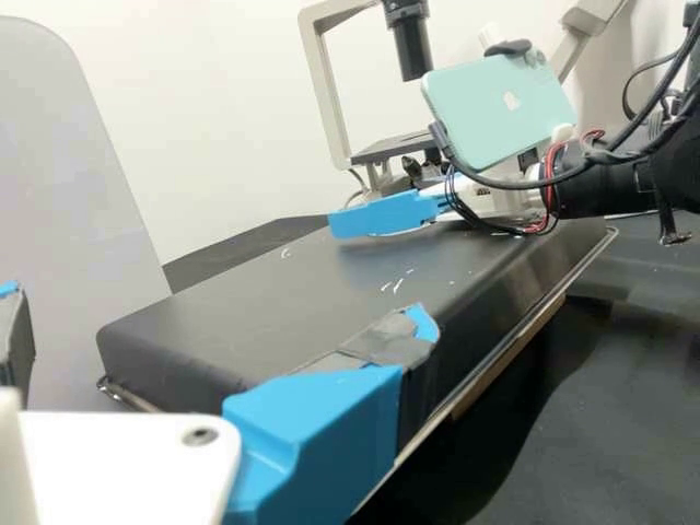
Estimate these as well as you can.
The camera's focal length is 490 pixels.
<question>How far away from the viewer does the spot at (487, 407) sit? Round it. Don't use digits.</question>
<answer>Thirty-three centimetres</answer>
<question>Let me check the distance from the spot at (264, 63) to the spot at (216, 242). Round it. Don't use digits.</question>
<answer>Thirty-nine centimetres</answer>
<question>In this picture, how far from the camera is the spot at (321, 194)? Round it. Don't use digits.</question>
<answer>One hundred eight centimetres</answer>
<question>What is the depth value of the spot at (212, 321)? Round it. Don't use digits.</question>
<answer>Thirty-three centimetres</answer>
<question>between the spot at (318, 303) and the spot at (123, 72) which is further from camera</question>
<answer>The spot at (123, 72)</answer>
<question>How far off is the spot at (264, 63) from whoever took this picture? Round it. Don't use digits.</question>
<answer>One hundred three centimetres</answer>
